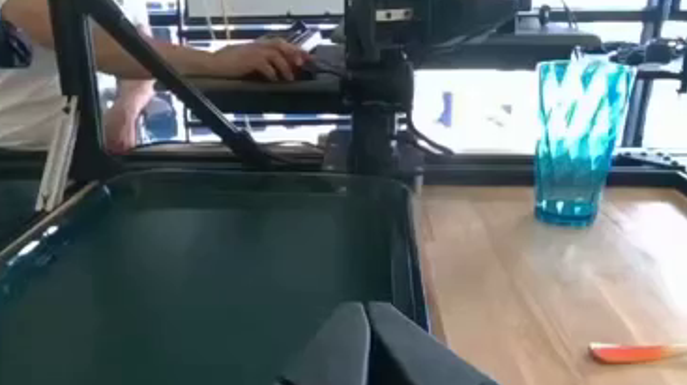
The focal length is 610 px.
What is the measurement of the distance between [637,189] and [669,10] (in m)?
3.213

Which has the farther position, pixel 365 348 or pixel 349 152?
pixel 349 152

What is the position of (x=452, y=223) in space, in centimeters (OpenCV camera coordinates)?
(11.3, 3.3, 64.5)

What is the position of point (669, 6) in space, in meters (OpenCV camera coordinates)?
(1.780, -1.017, 3.457)

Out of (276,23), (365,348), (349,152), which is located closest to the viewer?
(365,348)

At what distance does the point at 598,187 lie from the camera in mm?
629

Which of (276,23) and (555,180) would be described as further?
(276,23)

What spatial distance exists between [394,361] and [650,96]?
3.763 m

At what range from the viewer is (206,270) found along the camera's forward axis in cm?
52.5

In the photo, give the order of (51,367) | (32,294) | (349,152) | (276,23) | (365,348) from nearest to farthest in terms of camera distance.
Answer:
(365,348), (51,367), (32,294), (349,152), (276,23)

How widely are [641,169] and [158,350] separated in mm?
627

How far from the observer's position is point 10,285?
1.572 ft

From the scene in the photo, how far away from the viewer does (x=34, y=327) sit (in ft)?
1.407

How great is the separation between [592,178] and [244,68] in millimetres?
678

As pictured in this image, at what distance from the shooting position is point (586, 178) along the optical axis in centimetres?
62.1

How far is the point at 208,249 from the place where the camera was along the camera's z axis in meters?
0.567

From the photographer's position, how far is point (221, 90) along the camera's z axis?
109.9 cm

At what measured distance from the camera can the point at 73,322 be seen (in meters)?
0.439

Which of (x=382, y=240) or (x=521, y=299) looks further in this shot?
(x=382, y=240)

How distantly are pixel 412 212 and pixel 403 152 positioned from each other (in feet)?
0.593

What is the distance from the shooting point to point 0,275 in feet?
1.554

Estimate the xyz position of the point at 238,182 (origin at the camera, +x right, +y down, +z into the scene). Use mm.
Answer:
(-125, -12, 720)
